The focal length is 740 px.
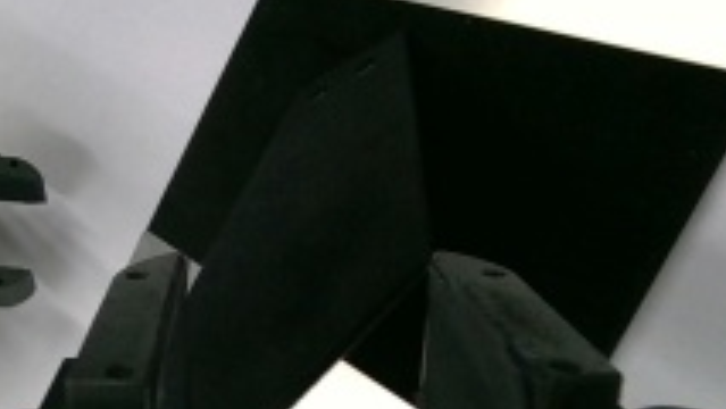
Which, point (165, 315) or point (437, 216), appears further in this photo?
point (437, 216)

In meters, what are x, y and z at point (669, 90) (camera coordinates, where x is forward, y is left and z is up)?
(0.193, -0.072, 0.027)

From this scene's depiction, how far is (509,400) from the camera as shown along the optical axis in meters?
0.078

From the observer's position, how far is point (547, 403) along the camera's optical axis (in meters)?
0.073

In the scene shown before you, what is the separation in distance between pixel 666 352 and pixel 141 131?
0.204 m

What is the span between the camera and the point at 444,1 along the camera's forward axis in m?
0.234

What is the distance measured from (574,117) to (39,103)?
0.245m

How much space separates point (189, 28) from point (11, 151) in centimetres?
11.4

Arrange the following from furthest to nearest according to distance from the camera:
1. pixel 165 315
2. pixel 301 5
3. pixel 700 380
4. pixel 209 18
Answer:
pixel 209 18 > pixel 301 5 > pixel 700 380 > pixel 165 315

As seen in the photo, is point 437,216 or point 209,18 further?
point 209,18

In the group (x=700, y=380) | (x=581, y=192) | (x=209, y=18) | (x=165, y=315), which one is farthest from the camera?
(x=209, y=18)

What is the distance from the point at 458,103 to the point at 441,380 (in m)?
0.133

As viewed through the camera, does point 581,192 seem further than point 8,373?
No

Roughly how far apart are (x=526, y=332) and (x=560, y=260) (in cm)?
11.4

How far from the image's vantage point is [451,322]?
0.095m

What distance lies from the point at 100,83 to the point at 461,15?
166 millimetres

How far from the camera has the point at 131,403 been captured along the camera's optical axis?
68mm

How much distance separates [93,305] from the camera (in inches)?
10.92

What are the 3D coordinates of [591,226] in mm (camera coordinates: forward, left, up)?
(192, -55, -6)

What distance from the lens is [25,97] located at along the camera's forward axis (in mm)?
342

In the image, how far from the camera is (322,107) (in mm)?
224

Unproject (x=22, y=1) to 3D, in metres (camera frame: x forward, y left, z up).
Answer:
(0.368, 0.176, 0.106)

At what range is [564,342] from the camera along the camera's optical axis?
0.080 metres
